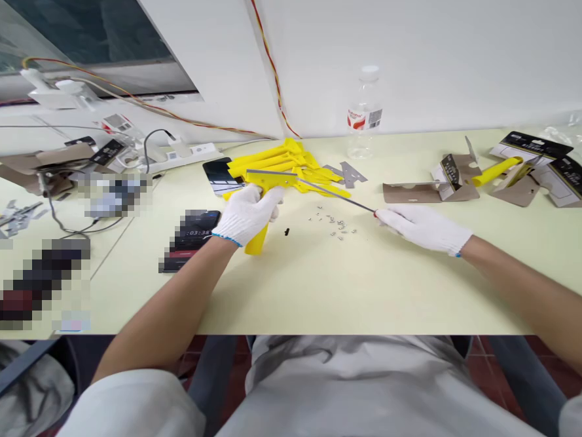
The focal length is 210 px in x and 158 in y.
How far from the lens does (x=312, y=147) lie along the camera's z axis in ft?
1.933

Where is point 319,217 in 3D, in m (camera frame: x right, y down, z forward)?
(0.058, -0.002, 0.416)

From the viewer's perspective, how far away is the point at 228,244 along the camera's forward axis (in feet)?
1.004

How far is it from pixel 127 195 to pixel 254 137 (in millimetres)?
374

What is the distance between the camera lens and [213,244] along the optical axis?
0.997 ft

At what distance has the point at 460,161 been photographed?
0.445m

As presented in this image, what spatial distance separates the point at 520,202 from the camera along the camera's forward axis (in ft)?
1.172

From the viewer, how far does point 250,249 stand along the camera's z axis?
1.240ft

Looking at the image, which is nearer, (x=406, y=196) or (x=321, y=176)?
(x=406, y=196)

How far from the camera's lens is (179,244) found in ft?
1.419

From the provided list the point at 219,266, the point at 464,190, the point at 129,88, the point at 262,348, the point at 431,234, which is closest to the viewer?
the point at 431,234

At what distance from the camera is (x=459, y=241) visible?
0.810 ft

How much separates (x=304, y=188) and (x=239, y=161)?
0.183 m

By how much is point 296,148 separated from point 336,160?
109 millimetres

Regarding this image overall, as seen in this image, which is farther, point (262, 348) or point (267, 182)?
point (262, 348)

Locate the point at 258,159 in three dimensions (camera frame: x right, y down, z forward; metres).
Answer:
(-0.078, -0.191, 0.515)

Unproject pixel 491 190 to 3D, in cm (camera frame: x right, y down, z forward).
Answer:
(41.8, -7.7, 38.1)

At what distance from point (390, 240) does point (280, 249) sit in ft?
0.656

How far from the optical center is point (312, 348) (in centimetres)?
36.7

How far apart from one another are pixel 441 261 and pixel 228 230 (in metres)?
0.338

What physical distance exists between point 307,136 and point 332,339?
0.624m

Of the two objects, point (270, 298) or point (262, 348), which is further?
point (262, 348)

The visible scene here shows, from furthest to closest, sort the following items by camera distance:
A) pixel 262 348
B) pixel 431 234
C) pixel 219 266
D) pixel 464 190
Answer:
pixel 262 348
pixel 464 190
pixel 219 266
pixel 431 234
